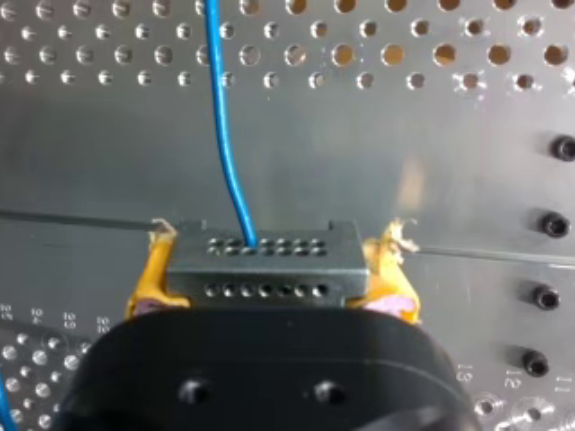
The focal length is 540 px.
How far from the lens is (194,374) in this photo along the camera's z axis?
75 mm

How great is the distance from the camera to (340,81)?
22.8 cm

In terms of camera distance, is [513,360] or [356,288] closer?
[356,288]

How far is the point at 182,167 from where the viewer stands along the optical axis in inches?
9.91

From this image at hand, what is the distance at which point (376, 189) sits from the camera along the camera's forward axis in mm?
234

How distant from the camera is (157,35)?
9.47 inches

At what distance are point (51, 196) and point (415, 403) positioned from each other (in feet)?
0.801

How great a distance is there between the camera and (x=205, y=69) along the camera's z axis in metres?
0.239

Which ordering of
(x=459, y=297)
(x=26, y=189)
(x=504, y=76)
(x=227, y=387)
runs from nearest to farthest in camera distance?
(x=227, y=387) → (x=504, y=76) → (x=459, y=297) → (x=26, y=189)

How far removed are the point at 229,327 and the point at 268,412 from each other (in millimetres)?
17

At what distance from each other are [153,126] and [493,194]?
6.01 inches

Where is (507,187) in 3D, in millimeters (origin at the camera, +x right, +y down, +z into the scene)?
(89, -11, 222)

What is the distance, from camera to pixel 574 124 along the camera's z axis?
212 mm

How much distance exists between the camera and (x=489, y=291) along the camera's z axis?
233mm

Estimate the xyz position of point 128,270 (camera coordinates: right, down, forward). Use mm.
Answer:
(-81, 28, 270)

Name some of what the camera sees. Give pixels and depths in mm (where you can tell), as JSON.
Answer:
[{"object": "blue cable", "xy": [223, 115]}, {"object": "grey connector", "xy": [263, 259], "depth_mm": 114}]

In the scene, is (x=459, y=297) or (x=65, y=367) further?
(x=65, y=367)

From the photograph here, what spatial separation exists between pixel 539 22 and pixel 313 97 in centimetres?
8.9
